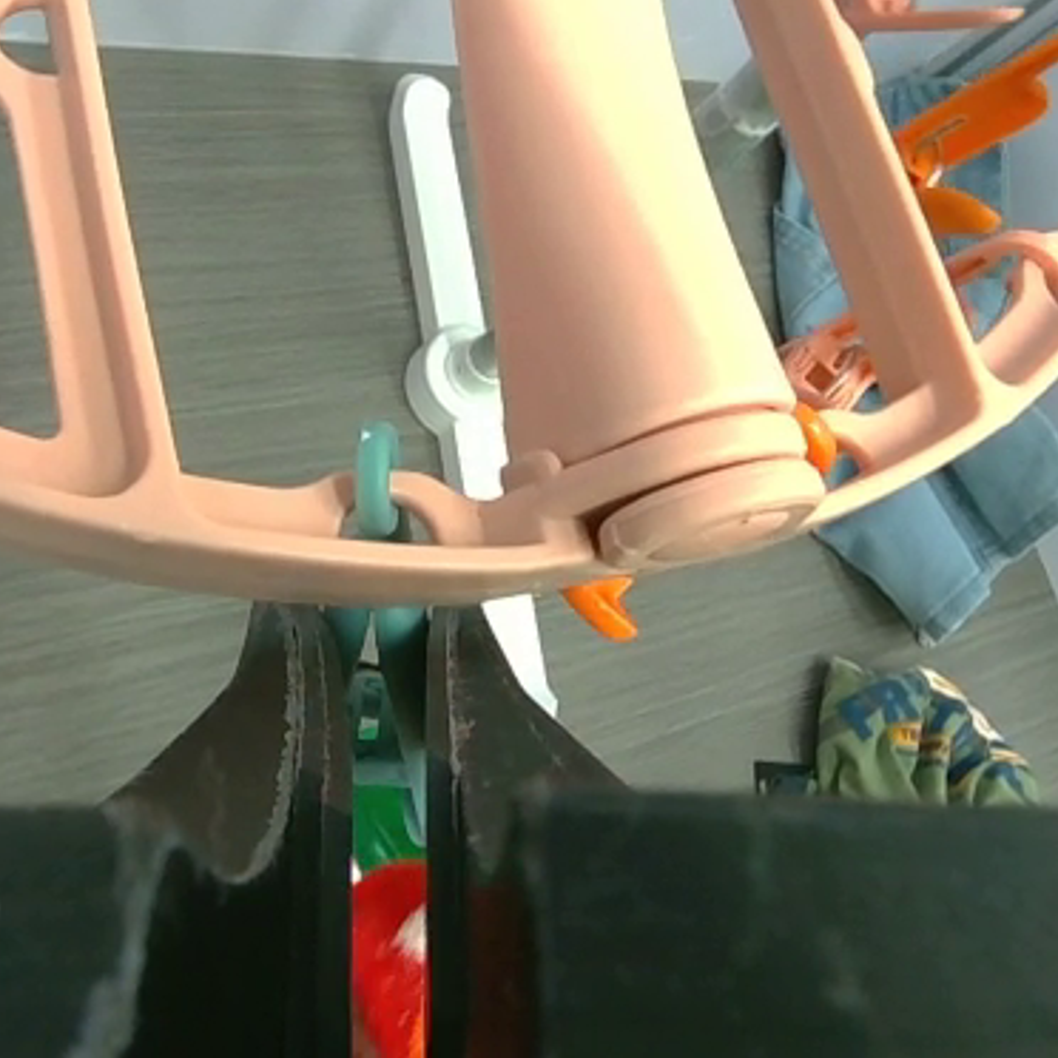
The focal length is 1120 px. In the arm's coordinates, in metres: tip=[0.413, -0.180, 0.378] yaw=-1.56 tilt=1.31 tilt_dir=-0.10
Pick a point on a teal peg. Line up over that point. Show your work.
Teal peg: pixel (376, 501)
Where the gripper would land: (387, 614)
Offset right in the picture ≈ -0.013 m
Offset up in the picture ≈ 0.004 m
Picture right, in the arm's axes = (cos(yaw), sin(yaw)) = (cos(-1.56), sin(-1.56)) = (0.011, -1.000)
Picture up, in the arm's axes = (-sin(yaw), cos(yaw)) = (1.000, 0.011)
Move = offset right × picture right + offset up × picture up = -0.013 × (0.011, -1.000) + 0.004 × (1.000, 0.011) = (0.004, 0.013) m
New position = tip + move = (0.413, -0.180) + (0.004, 0.013) = (0.417, -0.167) m
Distance to move = √(0.004² + 0.013²) = 0.014 m
Already lined up (within 0.02 m)? 0.014 < 0.02, so yes
